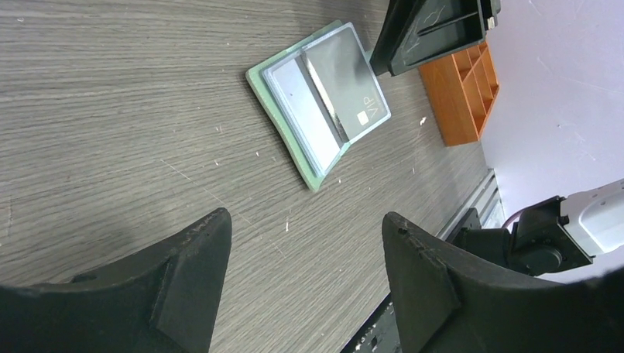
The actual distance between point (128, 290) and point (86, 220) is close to 11.0 centimeters.
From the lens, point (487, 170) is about 69.8 centimeters away.
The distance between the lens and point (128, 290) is 6.6 centimeters.
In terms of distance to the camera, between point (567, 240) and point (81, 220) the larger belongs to point (567, 240).
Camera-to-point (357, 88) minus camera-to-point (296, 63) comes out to 7.0 centimeters.
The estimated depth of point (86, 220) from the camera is 15.3 centimeters.
